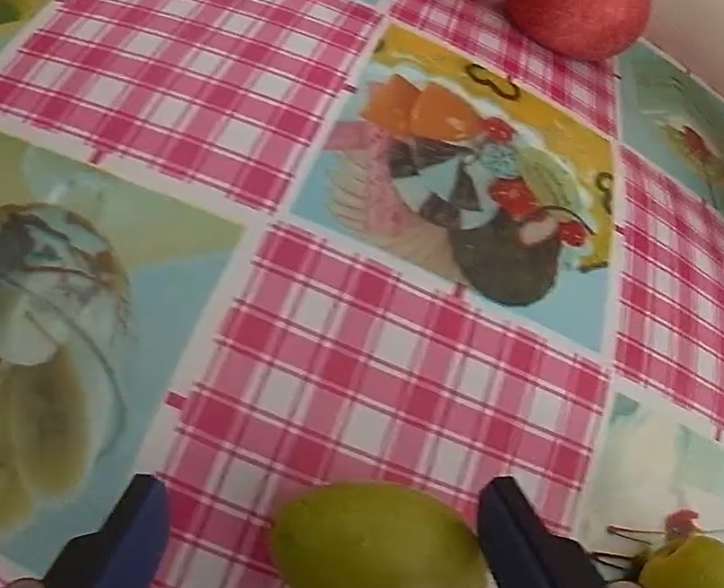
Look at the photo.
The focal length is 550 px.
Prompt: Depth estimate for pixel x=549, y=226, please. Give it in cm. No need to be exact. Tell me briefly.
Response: The depth of pixel x=549, y=226 is 19 centimetres.

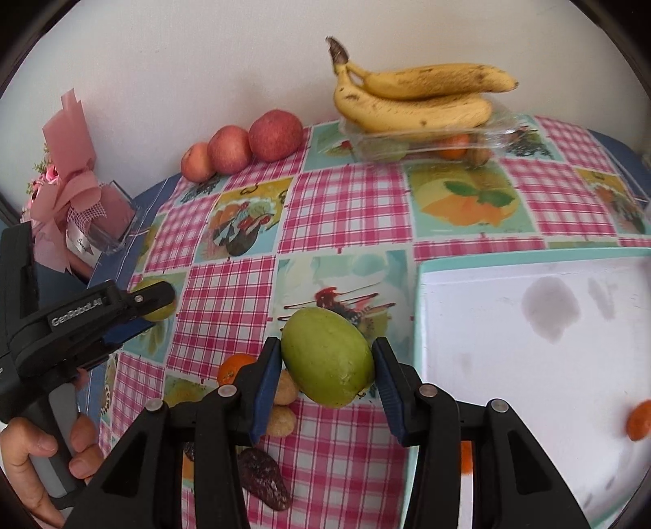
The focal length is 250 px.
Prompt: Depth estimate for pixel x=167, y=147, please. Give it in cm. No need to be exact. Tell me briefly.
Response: The depth of pixel x=167, y=147 is 39 centimetres.

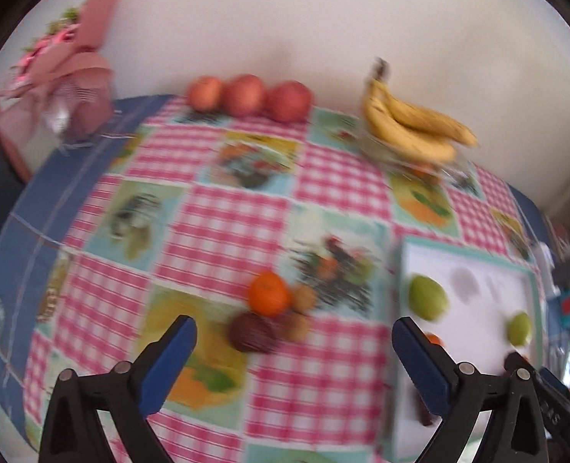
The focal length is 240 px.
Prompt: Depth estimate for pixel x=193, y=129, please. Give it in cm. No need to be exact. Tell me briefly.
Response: The depth of pixel x=193, y=129 is 33 centimetres.

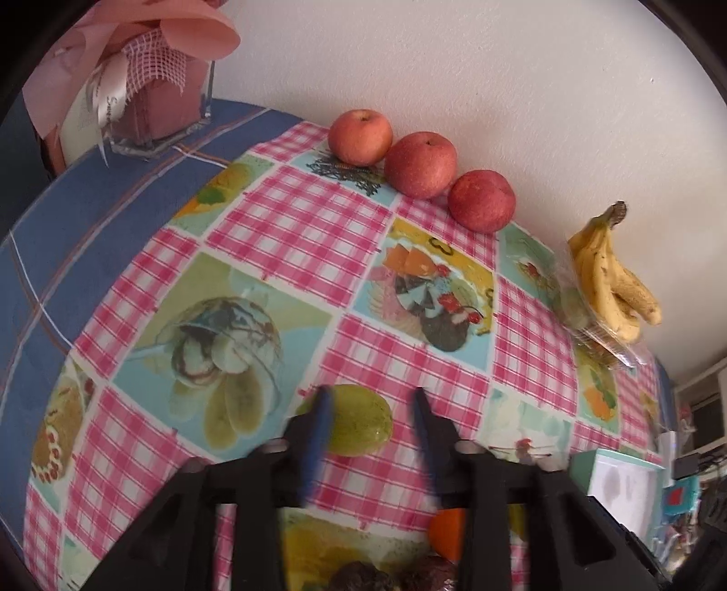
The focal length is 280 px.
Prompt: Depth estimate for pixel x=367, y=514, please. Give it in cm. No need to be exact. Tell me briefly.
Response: The depth of pixel x=367, y=514 is 14 centimetres.

